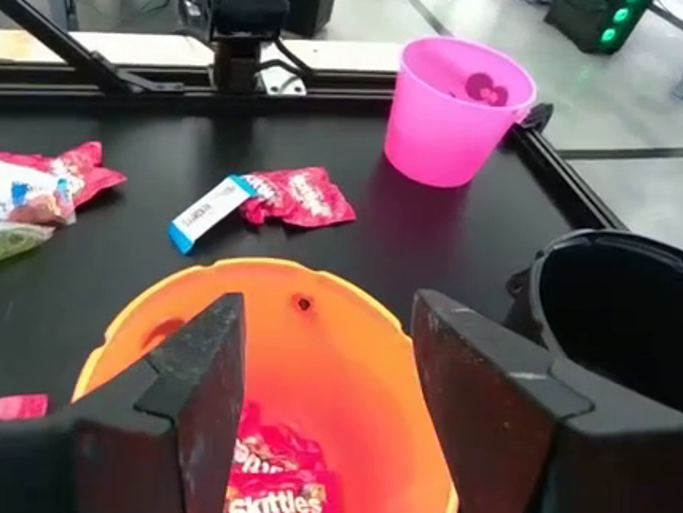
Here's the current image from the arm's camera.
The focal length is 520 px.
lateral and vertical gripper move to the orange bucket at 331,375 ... right: 0.02 meters / down: 0.14 meters
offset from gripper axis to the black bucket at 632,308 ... right: 0.26 meters / down: 0.13 meters
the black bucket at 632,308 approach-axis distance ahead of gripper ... 0.25 meters
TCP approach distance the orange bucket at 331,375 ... 0.18 meters
